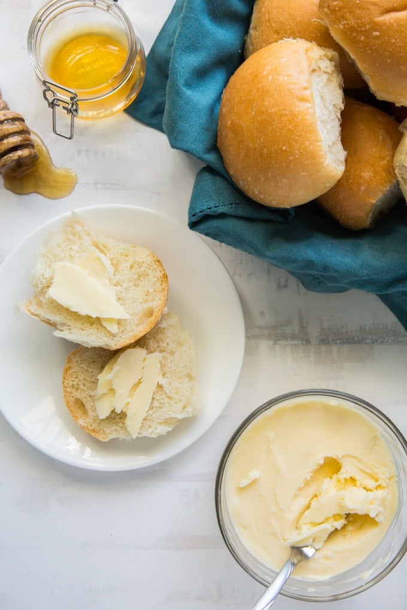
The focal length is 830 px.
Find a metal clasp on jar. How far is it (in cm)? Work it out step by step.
Pixel: (61, 102)
Opposite edges: (49, 81), (72, 138)
Size in the image = √((72 − 49)² + (138 − 81)²) = 61 px
Actual size ≈ 3.4 cm
Depth = focal length × actual size ÷ size in the image = 830 × 3.4 ÷ 61 = 46.3 cm
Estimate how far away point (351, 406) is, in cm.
45.1
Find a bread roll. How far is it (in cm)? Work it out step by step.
Pixel: (283, 123)
Opposite edges: (276, 206), (291, 40)
Size in the image = √((291 − 276)² + (206 − 40)²) = 167 px
Actual size ≈ 8.1 cm
Depth = focal length × actual size ÷ size in the image = 830 × 8.1 ÷ 167 = 40.3 cm
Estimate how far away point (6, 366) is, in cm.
47.1
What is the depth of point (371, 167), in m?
0.412
